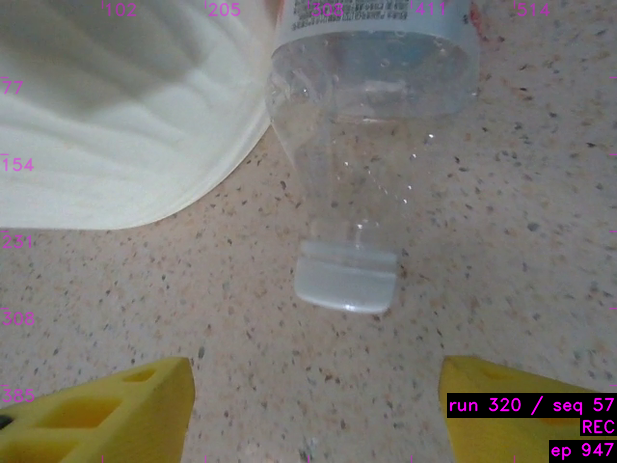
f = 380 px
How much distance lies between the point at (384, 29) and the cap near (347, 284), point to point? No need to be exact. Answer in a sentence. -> The distance is about 7 cm.
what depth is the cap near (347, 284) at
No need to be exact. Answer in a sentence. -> That's 11 cm.
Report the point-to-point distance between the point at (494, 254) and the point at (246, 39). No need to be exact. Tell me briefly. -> Looks like 12 cm.
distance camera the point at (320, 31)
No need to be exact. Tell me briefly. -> Estimated at 10 cm.
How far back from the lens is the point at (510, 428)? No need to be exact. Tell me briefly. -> Around 6 cm.
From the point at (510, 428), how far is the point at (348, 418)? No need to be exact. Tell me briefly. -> Around 10 cm.
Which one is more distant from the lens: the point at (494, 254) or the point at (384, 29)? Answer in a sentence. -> The point at (494, 254) is farther.
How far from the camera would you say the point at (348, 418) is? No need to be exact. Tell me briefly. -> Depth: 15 cm.
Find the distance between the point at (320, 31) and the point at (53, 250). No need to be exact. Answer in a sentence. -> I get 19 cm.
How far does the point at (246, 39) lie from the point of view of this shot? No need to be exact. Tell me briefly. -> About 13 cm.
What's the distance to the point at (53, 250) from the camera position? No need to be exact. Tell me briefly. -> Close to 21 cm.
